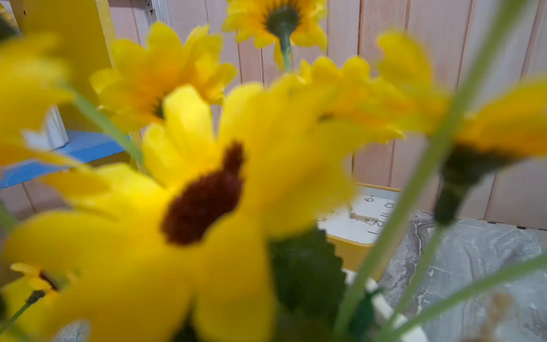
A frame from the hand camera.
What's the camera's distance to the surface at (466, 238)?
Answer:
I'd say 0.334 m.
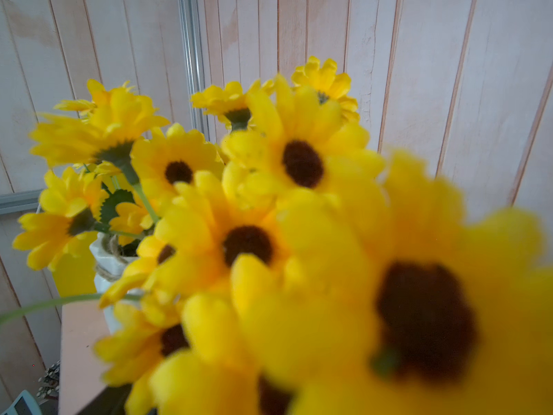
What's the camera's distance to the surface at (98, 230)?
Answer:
I'd say 0.137 m.
